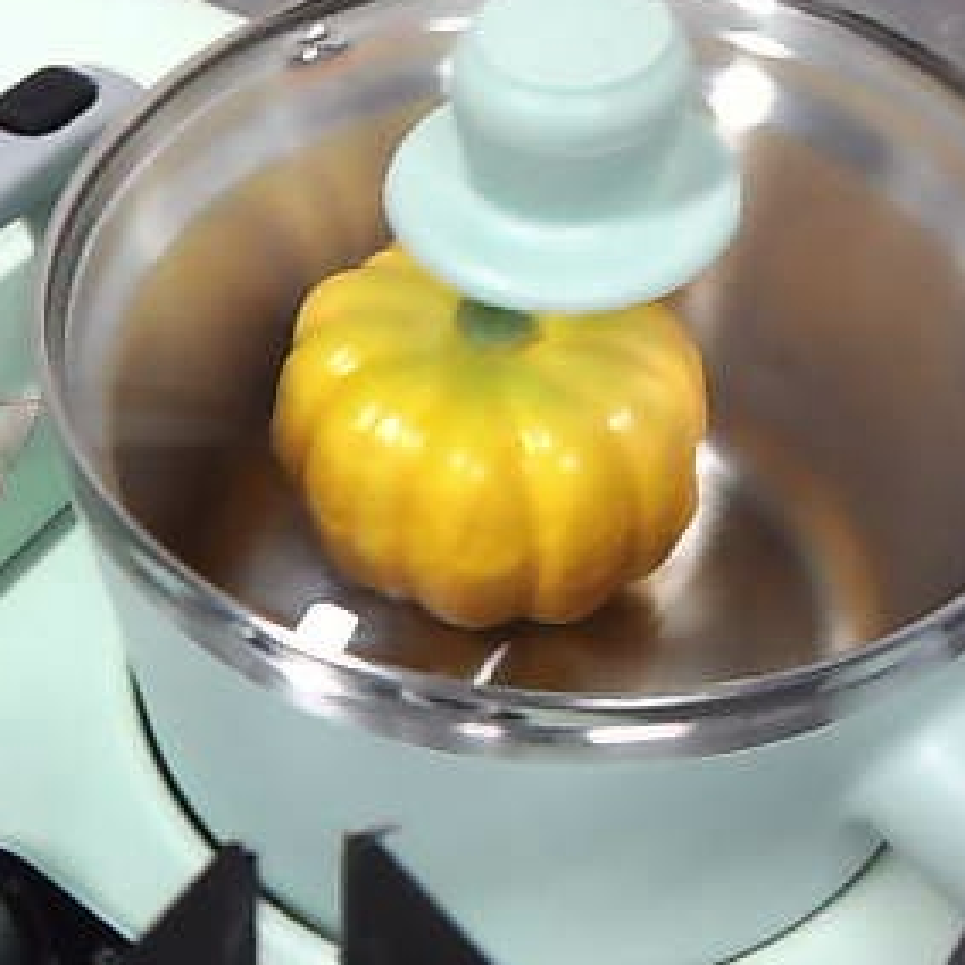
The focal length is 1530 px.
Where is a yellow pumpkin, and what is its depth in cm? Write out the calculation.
Pixel: (489, 462)
Edges: (278, 402), (694, 496)
Span in the image = sqrt((694 - 278)^2 + (496 - 402)^2) = 426 px
Actual span ≈ 7.8 cm
Distance from the camera = focal length * actual span / span in the image = 1530 * 7.8 / 426 = 28.0 cm
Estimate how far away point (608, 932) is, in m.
0.236
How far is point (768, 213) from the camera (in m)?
0.273
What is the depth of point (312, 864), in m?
0.246
